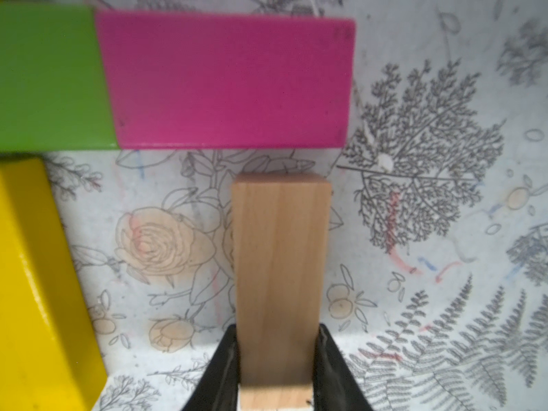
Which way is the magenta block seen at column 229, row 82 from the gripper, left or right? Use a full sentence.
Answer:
Aligning the TCP with the magenta block seen at column 229, row 82 requires a shift to the left.
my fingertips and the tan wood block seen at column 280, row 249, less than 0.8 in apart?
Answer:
nope
